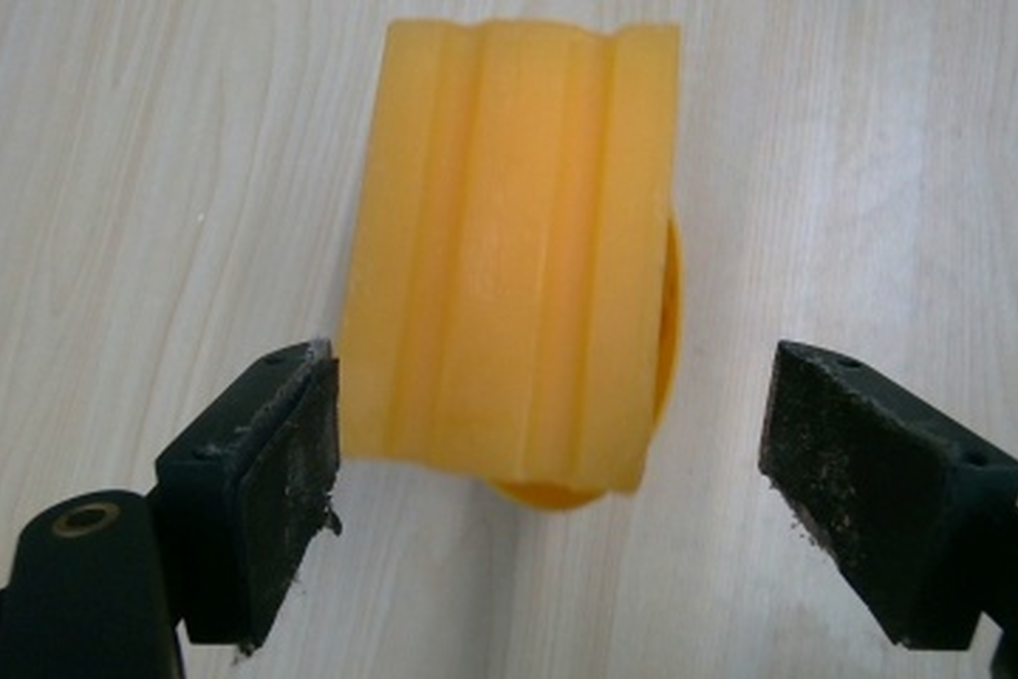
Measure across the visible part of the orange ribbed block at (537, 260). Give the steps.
Actual span: about 6.9 cm
Endpoints: (353, 250), (664, 268)
Span in pixels = sqrt((664 - 353)^2 + (268 - 250)^2) = 312 px
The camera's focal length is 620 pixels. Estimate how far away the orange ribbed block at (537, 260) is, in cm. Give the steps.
Depth = focal length * actual span / span in pixels = 620 * 6.9 / 312 = 13.7 cm
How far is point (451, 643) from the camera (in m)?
0.205
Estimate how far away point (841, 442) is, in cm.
8.1
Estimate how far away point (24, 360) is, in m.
0.240
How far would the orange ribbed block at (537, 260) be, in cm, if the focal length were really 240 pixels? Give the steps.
Depth = focal length * actual span / span in pixels = 240 * 6.9 / 312 = 5.3 cm
